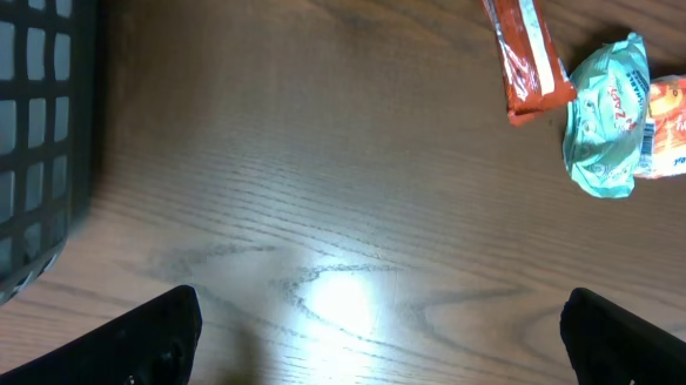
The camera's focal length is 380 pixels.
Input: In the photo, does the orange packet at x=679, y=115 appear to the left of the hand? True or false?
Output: False.
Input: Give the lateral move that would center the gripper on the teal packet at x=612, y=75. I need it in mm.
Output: Right 165 mm.
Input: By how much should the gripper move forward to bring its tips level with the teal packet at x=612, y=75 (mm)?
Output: 199 mm.
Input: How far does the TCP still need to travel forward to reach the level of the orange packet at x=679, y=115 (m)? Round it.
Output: 0.20 m.
